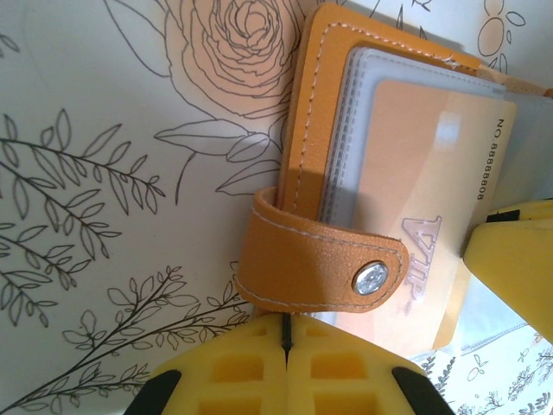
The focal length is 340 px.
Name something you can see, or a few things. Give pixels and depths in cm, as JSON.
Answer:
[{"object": "tan-orange credit card", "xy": [432, 156], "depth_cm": 9.2}]

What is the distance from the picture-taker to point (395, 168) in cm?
8.8

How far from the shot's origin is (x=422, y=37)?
0.092 metres

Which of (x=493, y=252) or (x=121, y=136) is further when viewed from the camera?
(x=493, y=252)

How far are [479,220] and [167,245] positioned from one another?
0.321ft

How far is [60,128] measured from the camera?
59 mm

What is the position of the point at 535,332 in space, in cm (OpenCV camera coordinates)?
(14.9, 7.2, 19.4)

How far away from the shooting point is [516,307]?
93mm

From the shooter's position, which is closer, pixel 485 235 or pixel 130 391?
pixel 130 391

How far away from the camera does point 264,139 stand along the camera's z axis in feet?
0.258

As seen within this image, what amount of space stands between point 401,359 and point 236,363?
0.034 m

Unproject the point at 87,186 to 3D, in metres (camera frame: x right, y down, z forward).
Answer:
(-0.037, -0.004, 0.064)

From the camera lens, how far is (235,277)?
0.260ft

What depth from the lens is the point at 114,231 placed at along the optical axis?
2.70 inches

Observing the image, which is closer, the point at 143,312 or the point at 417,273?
the point at 143,312

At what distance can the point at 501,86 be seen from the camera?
9.7cm

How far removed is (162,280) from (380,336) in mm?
70

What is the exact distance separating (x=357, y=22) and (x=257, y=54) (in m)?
0.023
